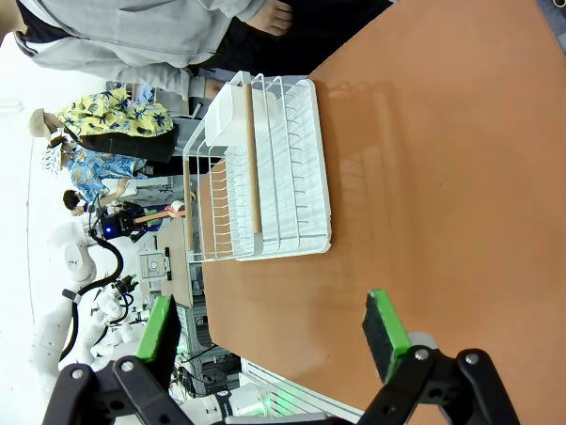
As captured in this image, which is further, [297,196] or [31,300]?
[31,300]

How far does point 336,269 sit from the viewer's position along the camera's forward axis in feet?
1.904

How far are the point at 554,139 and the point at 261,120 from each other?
58.9cm

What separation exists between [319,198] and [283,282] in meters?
0.246

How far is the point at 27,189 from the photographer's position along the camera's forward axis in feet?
8.961

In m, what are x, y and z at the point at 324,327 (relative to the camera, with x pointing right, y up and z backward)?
(0.079, -0.215, -0.610)

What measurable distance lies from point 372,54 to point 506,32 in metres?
0.231

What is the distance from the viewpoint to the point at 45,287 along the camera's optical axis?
2689mm

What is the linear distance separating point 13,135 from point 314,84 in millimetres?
3595

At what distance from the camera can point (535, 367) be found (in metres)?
0.259

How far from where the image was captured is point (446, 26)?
355 millimetres

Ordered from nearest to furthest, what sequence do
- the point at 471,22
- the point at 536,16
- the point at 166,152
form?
the point at 536,16, the point at 471,22, the point at 166,152

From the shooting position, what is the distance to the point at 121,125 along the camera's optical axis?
5.192 feet

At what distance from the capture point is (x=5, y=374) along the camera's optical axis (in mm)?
2288

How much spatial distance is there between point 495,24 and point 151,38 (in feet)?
2.345

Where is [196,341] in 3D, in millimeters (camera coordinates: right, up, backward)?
(-487, -732, -1794)

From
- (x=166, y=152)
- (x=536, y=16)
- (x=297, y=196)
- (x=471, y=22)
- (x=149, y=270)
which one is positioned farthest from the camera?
(x=149, y=270)

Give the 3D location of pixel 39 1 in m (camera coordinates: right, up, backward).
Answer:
(-0.564, 0.497, -0.530)

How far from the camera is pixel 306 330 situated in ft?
2.183

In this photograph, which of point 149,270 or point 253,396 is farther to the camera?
point 149,270

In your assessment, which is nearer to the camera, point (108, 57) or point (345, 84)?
point (345, 84)

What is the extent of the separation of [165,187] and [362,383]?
2015 mm

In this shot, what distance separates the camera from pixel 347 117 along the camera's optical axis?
0.546 metres
